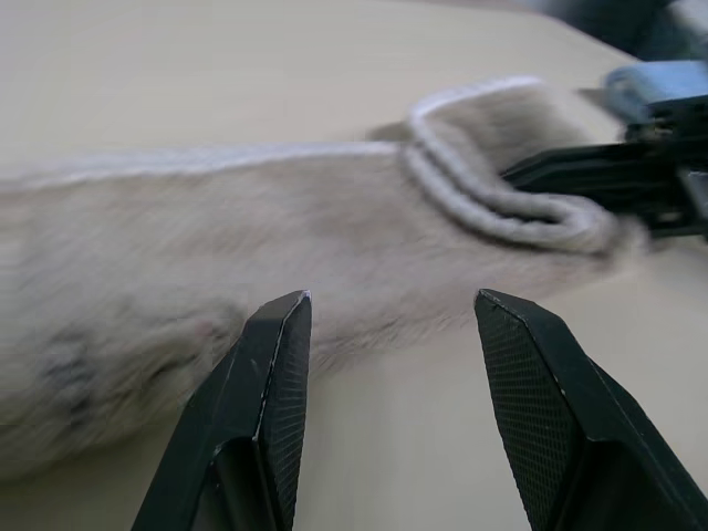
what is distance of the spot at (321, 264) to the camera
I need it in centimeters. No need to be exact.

The spot at (321, 264) sits about 16 centimeters away.

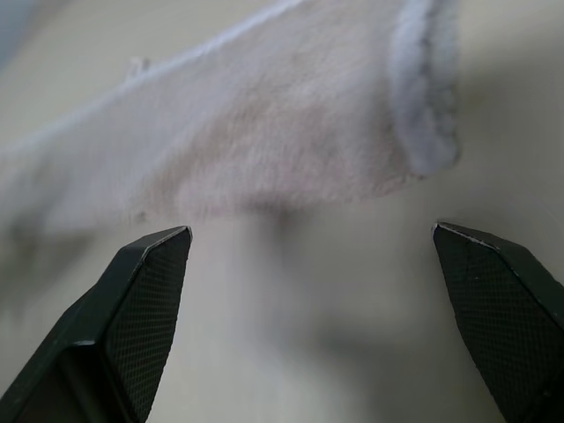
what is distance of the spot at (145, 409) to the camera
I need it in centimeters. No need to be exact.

The spot at (145, 409) sits about 7 centimeters away.

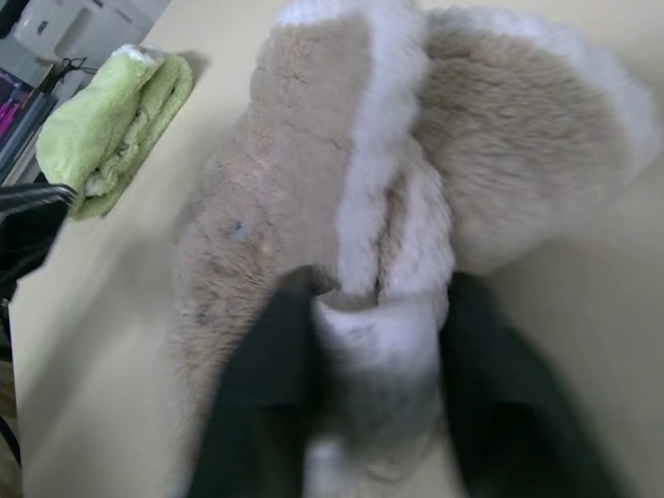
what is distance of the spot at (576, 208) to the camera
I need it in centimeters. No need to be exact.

The spot at (576, 208) sits about 9 centimeters away.

